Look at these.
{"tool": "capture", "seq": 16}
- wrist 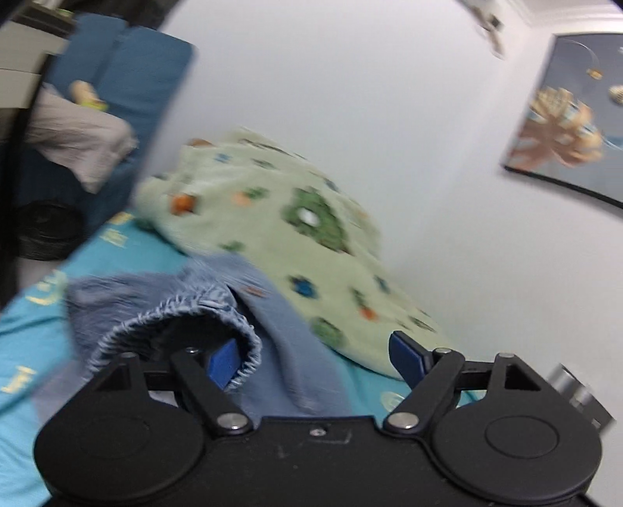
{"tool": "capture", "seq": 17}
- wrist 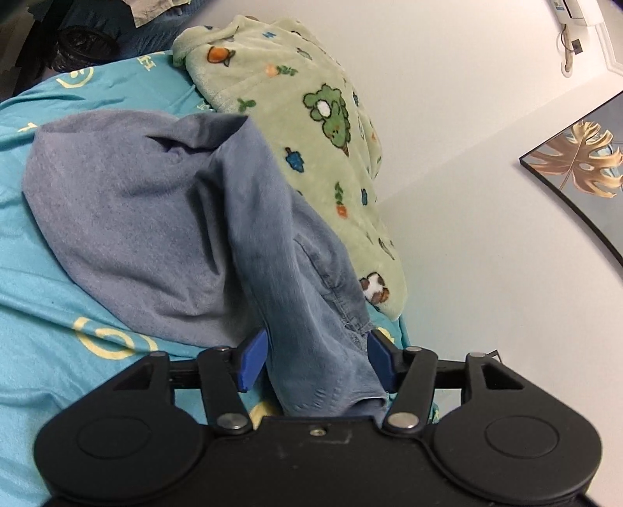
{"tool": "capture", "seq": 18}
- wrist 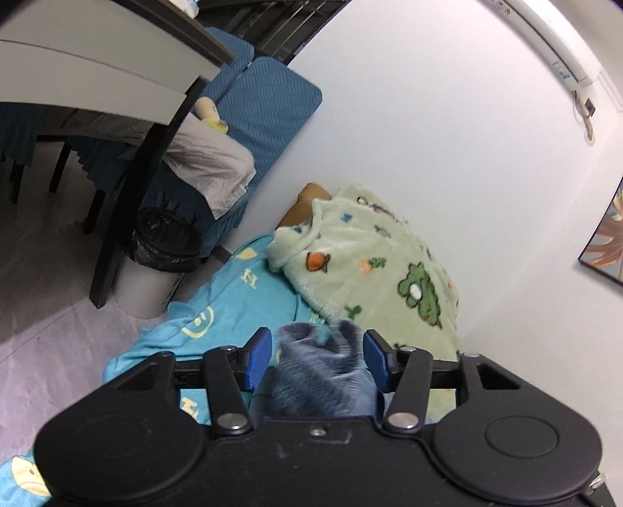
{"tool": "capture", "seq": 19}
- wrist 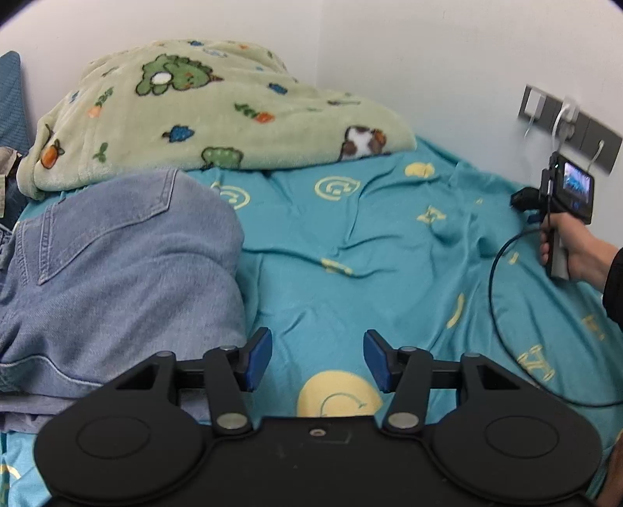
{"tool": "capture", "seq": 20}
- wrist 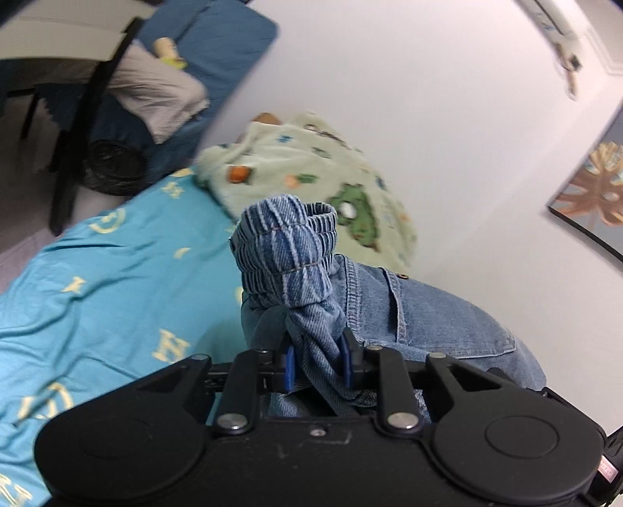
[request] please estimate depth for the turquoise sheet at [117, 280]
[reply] 314mm
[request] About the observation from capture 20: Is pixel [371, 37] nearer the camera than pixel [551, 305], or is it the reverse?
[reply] Pixel [551, 305]
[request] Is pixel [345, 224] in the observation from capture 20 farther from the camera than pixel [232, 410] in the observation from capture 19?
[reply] Yep
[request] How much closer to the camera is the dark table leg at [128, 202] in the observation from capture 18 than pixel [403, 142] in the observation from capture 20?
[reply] 546mm
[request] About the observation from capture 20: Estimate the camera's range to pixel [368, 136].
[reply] 1074mm
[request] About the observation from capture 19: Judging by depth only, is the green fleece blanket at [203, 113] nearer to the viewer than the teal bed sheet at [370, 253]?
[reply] Nope
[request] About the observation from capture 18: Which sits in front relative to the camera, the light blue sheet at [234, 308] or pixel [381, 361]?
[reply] Pixel [381, 361]
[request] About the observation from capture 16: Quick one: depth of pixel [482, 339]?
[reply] 819mm
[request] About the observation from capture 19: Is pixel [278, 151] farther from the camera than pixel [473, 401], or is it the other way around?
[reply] Pixel [278, 151]
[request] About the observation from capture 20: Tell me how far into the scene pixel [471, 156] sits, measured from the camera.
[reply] 1080mm
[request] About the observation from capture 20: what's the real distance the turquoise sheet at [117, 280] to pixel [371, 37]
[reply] 1175mm
